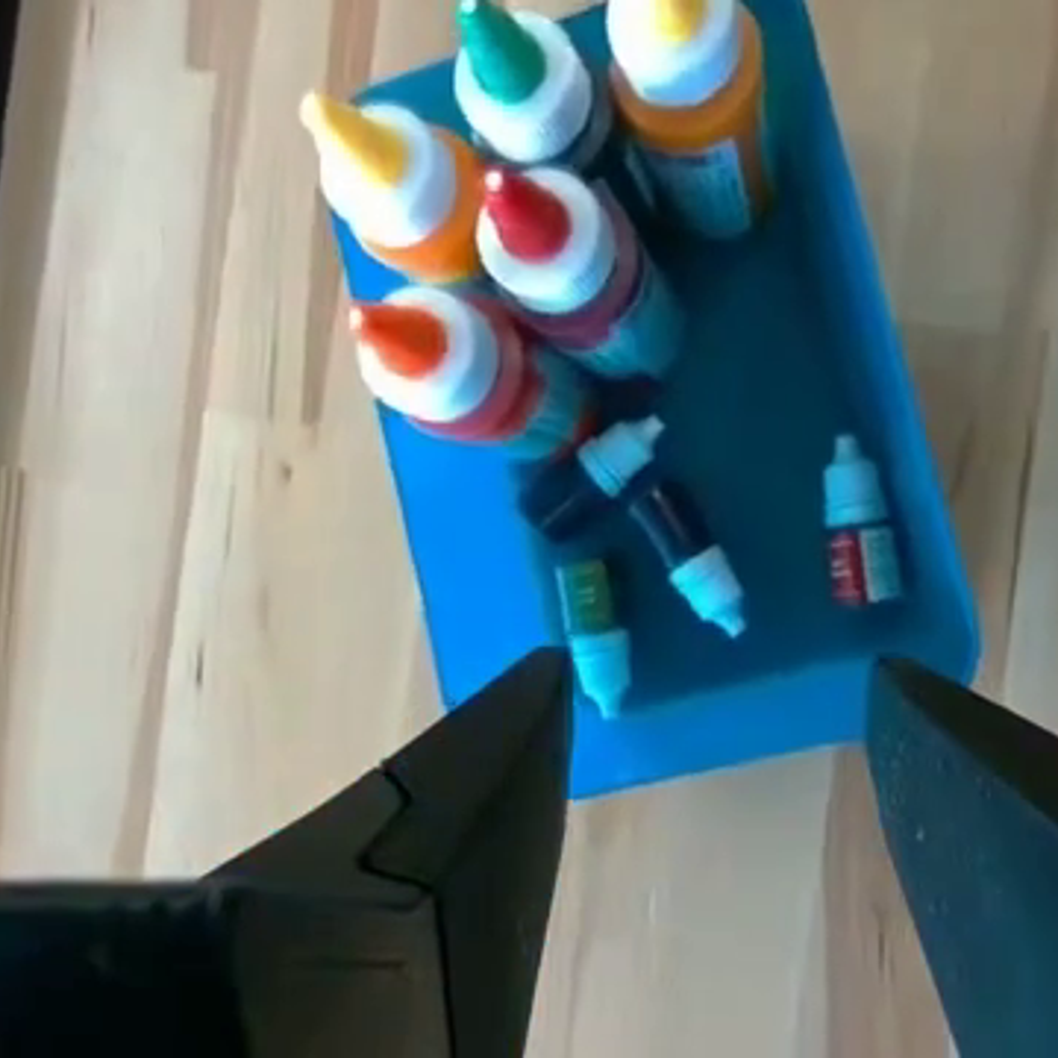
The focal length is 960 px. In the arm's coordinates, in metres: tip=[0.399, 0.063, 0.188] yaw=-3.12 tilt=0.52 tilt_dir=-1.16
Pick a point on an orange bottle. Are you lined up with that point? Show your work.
Orange bottle: at (712, 48)
Spot straight below the gripper: (813, 679)
Gap right in the picture ≈ -0.011 m
Gap up in the picture ≈ 0.130 m
Picture right, in the arm's axes = (cos(yaw), sin(yaw)) = (cos(-3.12), sin(-3.12)) = (-1.000, -0.022)
Picture up, in the arm's axes = (-sin(yaw), cos(yaw)) = (0.022, -1.000)
Move = gap right * picture right + gap up * picture up = -0.011 * (-1.000, -0.022) + 0.130 * (0.022, -1.000) = (0.014, -0.130) m
Goal = tip + move = (0.399, 0.063) + (0.014, -0.130) = (0.413, -0.067) m
Distance to move = sqrt(0.014^2 + (-0.130)^2) = 0.131 m
Lined up (within 0.02 m)? 0.131 >= 0.02, so no
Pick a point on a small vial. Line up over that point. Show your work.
Small vial: at (862, 548)
Spot straight below the gripper: (813, 679)
Gap right in the picture ≈ 0.016 m
Gap up in the picture ≈ 0.036 m
Picture right, in the arm's axes = (cos(yaw), sin(yaw)) = (cos(-3.12), sin(-3.12)) = (-1.000, -0.022)
Picture up, in the arm's axes = (-sin(yaw), cos(yaw)) = (0.022, -1.000)
Move = gap right * picture right + gap up * picture up = 0.016 * (-1.000, -0.022) + 0.036 * (0.022, -1.000) = (-0.015, -0.036) m
Goal = tip + move = (0.399, 0.063) + (-0.015, -0.036) = (0.384, 0.027) m
Distance to move = sqrt((-0.015)^2 + (-0.036)^2) = 0.039 m
Lined up to begin with (within 0.02 m)? 0.039 >= 0.02, so no
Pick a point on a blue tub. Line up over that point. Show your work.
Blue tub: at (745, 700)
Spot straight below the gripper: (813, 679)
Gap right in the picture ≈ -0.019 m
Gap up in the picture ≈ -0.006 m
Picture right, in the arm's axes = (cos(yaw), sin(yaw)) = (cos(-3.12), sin(-3.12)) = (-1.000, -0.022)
Picture up, in the arm's axes = (-sin(yaw), cos(yaw)) = (0.022, -1.000)
Move = gap right * picture right + gap up * picture up = -0.019 * (-1.000, -0.022) + (-0.006) * (0.022, -1.000) = (0.019, 0.006) m
Goal = tip + move = (0.399, 0.063) + (0.019, 0.006) = (0.418, 0.069) m
Distance to move = sqrt(0.019^2 + 0.006^2) = 0.01992 m
Lined up to begin with (within 0.02 m)? 0.01992 < 0.02, so yes
